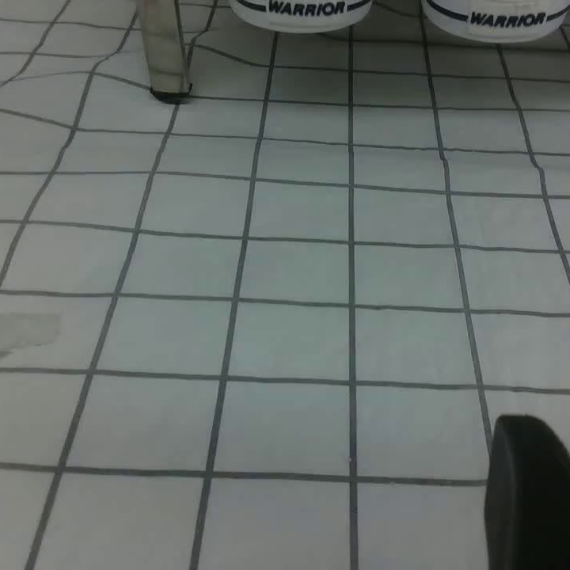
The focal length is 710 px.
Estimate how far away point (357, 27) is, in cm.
47.5
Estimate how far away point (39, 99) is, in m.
0.39
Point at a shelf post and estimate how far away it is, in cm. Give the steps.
Position in the image: (166, 57)
Opposite edges: (144, 54), (185, 47)
Apparent size = √((185 - 144)² + (54 - 47)²) = 42 px
Actual size ≈ 2.2 cm
Distance = focal length × actual size / apparent size = 710 × 2.2 / 42 = 37.2 cm
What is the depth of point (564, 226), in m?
0.34
